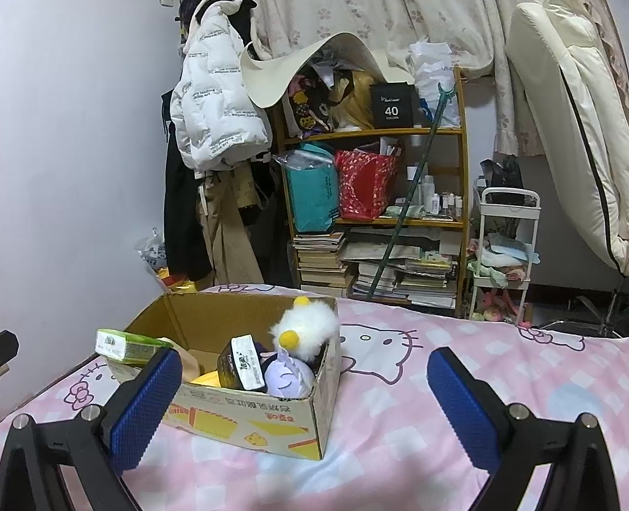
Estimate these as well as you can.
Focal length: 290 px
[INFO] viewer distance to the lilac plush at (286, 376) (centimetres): 22
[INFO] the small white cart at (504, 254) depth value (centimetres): 79
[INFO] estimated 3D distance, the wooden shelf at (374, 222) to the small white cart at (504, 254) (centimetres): 47
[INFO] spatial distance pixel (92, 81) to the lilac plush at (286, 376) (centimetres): 138
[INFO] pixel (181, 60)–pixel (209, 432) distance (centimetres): 163
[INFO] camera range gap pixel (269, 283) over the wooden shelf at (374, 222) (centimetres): 22
